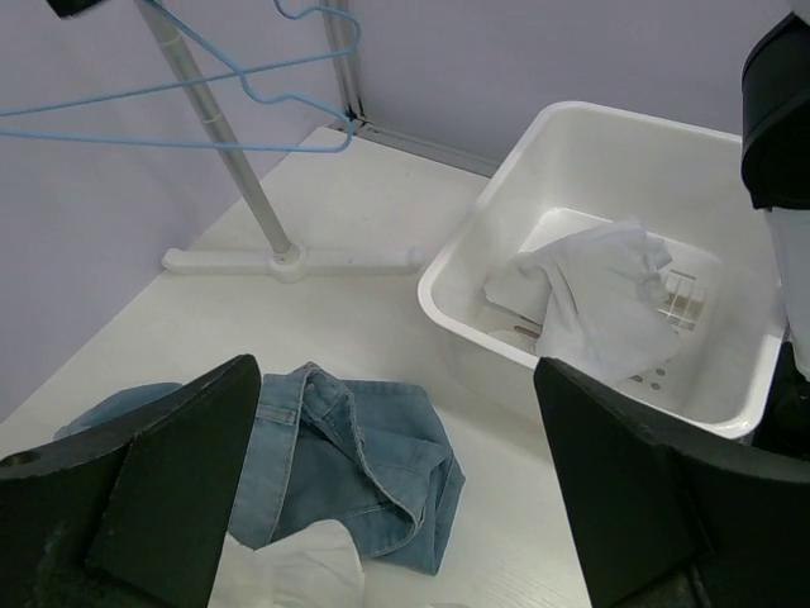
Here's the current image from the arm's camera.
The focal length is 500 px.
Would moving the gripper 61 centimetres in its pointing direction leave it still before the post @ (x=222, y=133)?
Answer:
nope
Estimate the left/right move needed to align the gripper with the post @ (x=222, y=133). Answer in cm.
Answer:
From here, 18.7 centimetres to the left.
